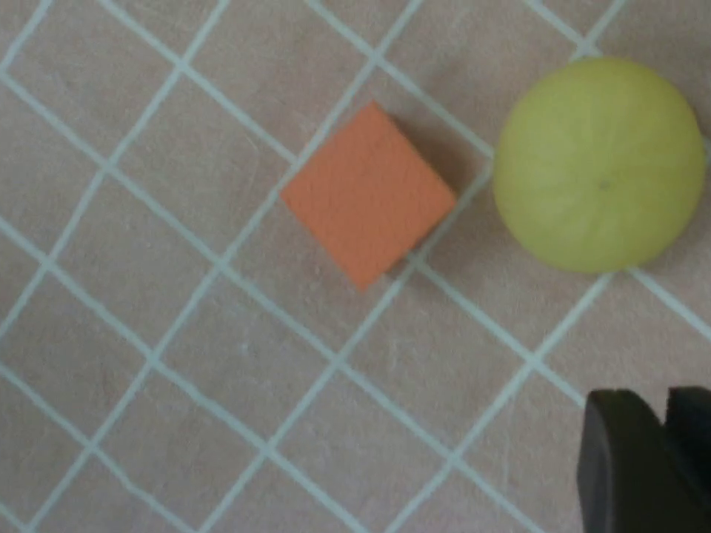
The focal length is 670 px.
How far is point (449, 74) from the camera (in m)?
0.219
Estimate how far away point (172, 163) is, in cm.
24.5
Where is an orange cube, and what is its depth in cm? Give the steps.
Location: (368, 195)
Endpoints: (324, 144), (414, 247)
Size in pixels = √((414 − 324)² + (247 − 144)²) = 137 px
Physical size ≈ 3.9 cm
Depth = focal length × physical size / size in pixels = 670 × 3.9 / 137 = 19.1 cm
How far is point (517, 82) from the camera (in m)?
0.214
